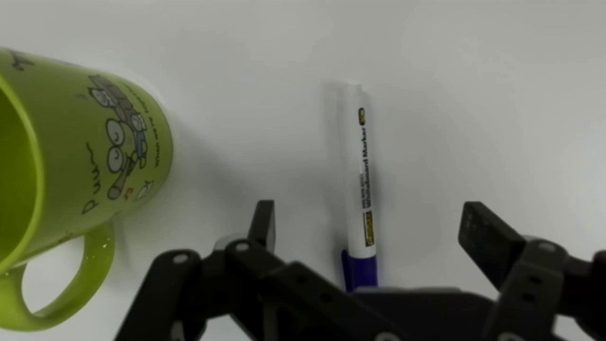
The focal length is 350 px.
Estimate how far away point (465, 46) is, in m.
0.186
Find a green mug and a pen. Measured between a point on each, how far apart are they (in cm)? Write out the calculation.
Green mug: pixel (90, 142), depth ≈ 13.0 cm
Pen: pixel (360, 179), depth ≈ 18.8 cm
Offset across the image ≈ 11.2 cm
Depth offset = 18.8 − 13.0 = 5.8 cm
Straight-line distance = √(offset across the image² + depth offset²) = √(11.2² + 5.8²) = 12.6 cm
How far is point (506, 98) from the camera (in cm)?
18.9
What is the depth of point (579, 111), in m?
0.188
